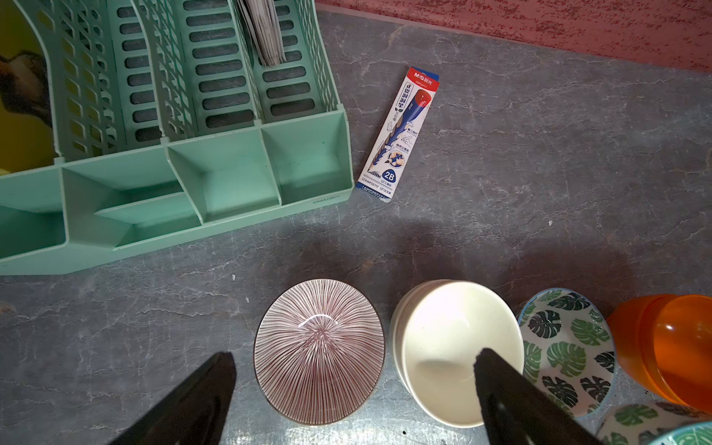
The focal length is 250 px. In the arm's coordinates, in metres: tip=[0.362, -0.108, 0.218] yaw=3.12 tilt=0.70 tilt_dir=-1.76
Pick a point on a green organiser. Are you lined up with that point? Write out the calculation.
Green organiser: pixel (201, 142)
Where the gripper would land if lowered straight down: (331, 310)
Gap right in the picture ≈ -0.120 m
Gap up in the picture ≈ 0.142 m
Picture right, in the arm's axes = (cos(yaw), sin(yaw)) = (cos(3.12), sin(3.12)) = (-1.000, 0.022)
Picture up, in the arm's axes = (-sin(yaw), cos(yaw)) = (-0.022, -1.000)
Move = gap right · picture right + gap up · picture up = -0.120 · (-1.000, 0.022) + 0.142 · (-0.022, -1.000) = (0.117, -0.145) m
Goal = tip + move = (0.362, -0.108) + (0.117, -0.145) = (0.479, -0.253) m
Distance to move = √(0.117² + (-0.145)²) = 0.186 m
Lined up (within 0.02 m)? 0.186 ≥ 0.02, so no
